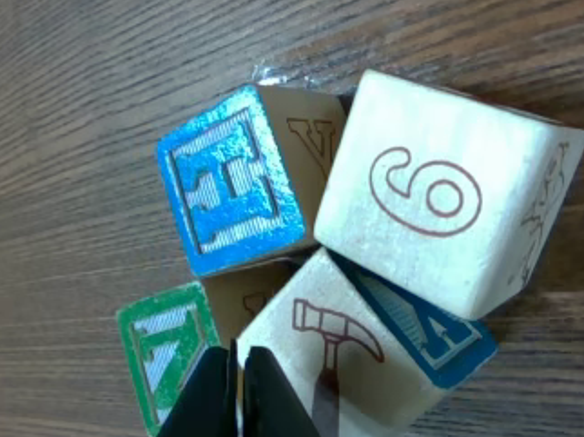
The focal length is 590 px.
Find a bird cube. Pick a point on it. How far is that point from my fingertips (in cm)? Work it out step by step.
Where the fingertips would meet: at (237, 374), depth ~ 9.5 cm
Bird cube: at (452, 171), depth ~ 8.5 cm
Forward = object depth - fingertip depth = 8.5 - 9.5 = -1.0 cm
Right of the fingertips ~ 3.1 cm
Down from the fingertips ~ -3.3 cm
Straight-line distance = sqrt(forward**2 + right**2 + down**2) = sqrt((-1.0)**2 + 3.1**2 + (-3.3)**2) = 4.6 cm
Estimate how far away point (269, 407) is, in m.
0.071
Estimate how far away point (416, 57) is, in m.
0.119
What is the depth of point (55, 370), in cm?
20.4
